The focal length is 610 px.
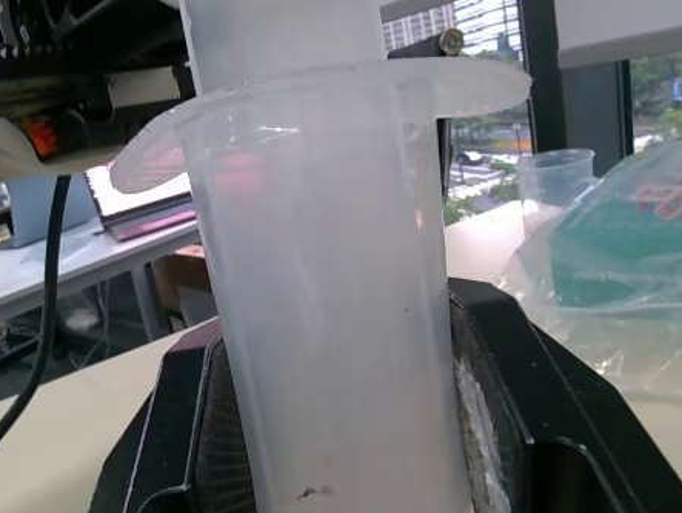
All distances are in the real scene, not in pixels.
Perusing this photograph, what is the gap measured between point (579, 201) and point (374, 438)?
1.403ft

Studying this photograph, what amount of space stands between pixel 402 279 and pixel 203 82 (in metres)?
0.038

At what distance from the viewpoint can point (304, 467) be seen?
0.261ft

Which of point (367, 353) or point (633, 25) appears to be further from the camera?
point (633, 25)

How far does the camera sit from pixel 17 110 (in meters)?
0.105

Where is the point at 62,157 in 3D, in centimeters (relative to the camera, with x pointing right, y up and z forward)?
(-5.8, 2.1, 12.3)

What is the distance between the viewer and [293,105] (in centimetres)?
7.3

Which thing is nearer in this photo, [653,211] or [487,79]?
[487,79]

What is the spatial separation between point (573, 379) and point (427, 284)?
21 millimetres

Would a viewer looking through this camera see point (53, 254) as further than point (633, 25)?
No

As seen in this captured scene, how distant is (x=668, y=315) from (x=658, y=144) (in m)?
0.163

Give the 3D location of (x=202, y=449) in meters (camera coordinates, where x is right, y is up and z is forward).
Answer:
(-0.016, -0.022, 0.066)

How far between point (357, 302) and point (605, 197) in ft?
1.393

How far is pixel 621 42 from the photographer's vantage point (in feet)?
2.756

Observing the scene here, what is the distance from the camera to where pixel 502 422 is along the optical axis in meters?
0.067

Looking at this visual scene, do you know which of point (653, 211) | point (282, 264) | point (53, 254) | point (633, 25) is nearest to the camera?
point (282, 264)

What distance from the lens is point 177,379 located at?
0.077m

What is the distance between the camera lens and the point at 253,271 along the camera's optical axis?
0.077 metres

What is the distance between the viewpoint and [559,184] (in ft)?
1.663

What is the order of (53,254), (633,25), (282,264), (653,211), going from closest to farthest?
(282,264), (53,254), (653,211), (633,25)

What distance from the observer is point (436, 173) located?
8.2cm

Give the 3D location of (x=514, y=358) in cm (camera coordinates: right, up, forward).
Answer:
(2.0, -1.2, 7.2)
